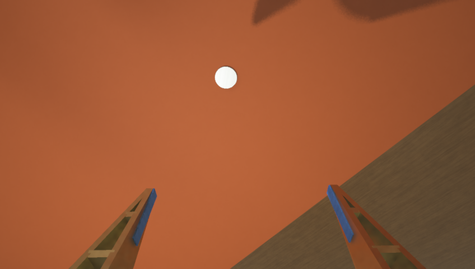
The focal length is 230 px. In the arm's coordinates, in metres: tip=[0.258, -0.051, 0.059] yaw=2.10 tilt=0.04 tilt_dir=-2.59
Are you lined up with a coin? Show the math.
Coin: at (226, 77)
Spot straight below the gripper: (239, 85)
Gap right in the image ≈ -0.013 m
Gap up in the image ≈ 0.009 m
Image right, in the arm's axes = (cos(yaw), sin(yaw)) = (cos(2.10), sin(2.10)) = (-0.505, 0.863)
Image up, in the arm's axes = (-sin(yaw), cos(yaw)) = (-0.863, -0.505)
Move = gap right × image right + gap up × image up = -0.013 × (-0.505, 0.863) + 0.009 × (-0.863, -0.505) = (-0.001, -0.016) m
New position = tip + move = (0.258, -0.051) + (-0.001, -0.016) = (0.257, -0.067) m
Length of the move = √((-0.001)² + (-0.016)²) = 0.016 m
Lined up (within 0.02 m)? 0.016 < 0.02, so yes
